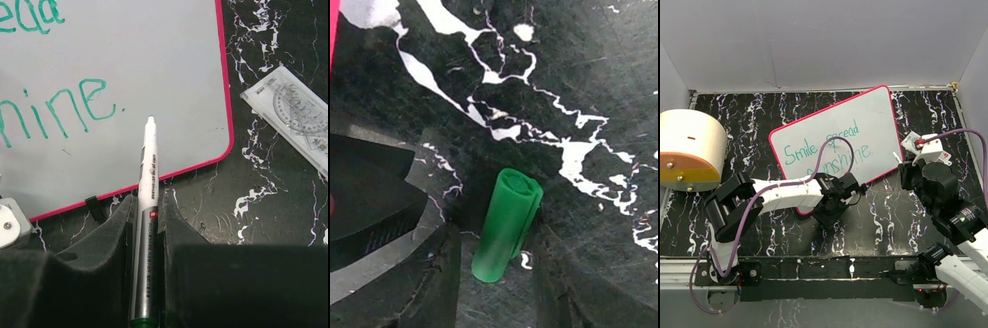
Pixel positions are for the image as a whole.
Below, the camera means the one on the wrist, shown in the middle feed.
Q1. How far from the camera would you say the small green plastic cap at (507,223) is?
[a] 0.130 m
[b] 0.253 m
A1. a

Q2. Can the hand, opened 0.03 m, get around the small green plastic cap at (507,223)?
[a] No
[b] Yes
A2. b

